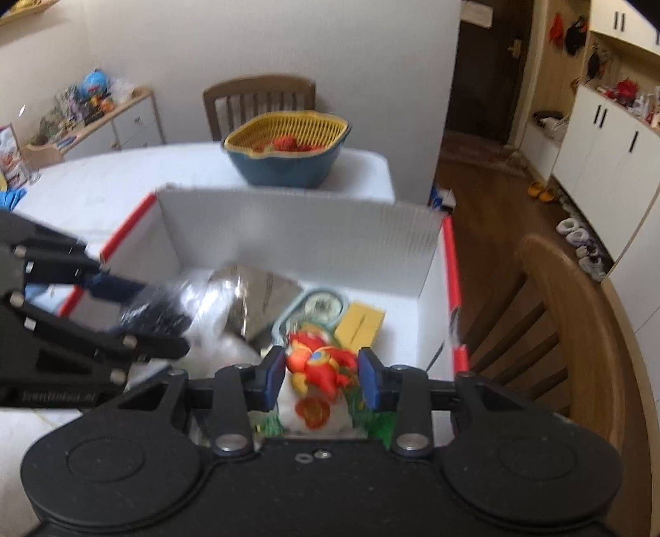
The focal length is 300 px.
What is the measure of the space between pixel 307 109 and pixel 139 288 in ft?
3.545

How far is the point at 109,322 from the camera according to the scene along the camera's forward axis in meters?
0.226

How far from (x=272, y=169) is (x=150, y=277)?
21.6cm

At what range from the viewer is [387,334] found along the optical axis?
0.285 metres

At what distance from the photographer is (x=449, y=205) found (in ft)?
4.525

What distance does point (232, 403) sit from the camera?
0.237 ft

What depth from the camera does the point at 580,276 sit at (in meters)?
0.296

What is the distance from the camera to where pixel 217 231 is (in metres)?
0.297

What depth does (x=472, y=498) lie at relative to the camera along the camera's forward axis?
38mm

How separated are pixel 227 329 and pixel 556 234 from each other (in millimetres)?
2172

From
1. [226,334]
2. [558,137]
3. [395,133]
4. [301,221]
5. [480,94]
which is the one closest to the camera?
[226,334]

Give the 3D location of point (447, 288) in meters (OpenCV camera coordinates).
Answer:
(0.084, 0.005, 0.195)

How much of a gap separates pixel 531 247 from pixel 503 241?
140.0cm

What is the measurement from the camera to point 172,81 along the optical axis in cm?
103.4

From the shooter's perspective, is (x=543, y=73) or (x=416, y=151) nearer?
(x=416, y=151)

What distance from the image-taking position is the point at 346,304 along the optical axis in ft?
0.946

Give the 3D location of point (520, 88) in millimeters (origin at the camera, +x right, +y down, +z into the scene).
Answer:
(1820, -1785, 1974)

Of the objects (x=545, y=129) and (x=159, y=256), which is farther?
(x=545, y=129)

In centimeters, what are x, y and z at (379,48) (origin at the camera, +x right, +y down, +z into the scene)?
(21.3, -87.6, 90.0)

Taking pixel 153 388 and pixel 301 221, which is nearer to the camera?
pixel 153 388

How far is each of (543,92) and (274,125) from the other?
2809 millimetres

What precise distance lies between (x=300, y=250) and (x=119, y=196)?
425 mm

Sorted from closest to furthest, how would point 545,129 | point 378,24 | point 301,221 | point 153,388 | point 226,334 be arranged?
point 153,388 → point 226,334 → point 301,221 → point 378,24 → point 545,129
